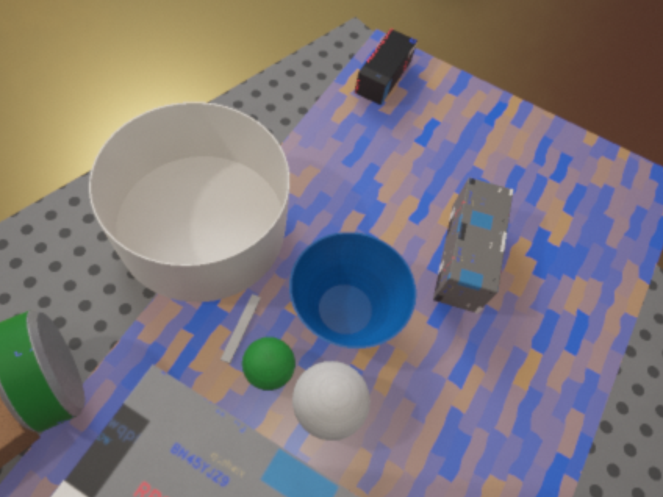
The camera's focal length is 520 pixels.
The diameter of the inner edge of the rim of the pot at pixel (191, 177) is 15.6 centimeters.
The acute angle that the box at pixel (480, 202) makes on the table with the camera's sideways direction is 75°.
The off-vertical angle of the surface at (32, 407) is 36°.
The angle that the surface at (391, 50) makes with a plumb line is 90°.
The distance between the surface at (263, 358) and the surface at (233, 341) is 5.3 centimeters.
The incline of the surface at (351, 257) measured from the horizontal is 60°.
